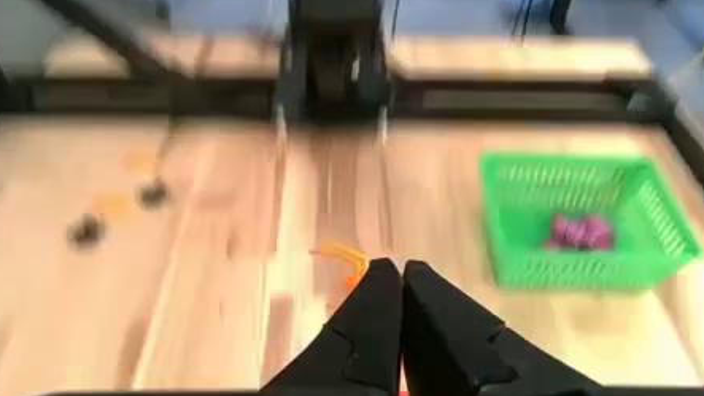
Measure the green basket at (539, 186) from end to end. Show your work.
Real span ≈ 15.6 cm
Edges: (485, 219), (686, 225)
Span in the image = √((686 - 485)² + (225 - 219)²) = 201 px
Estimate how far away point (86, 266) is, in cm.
41.8
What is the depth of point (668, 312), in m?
0.402
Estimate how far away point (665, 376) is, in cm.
36.4
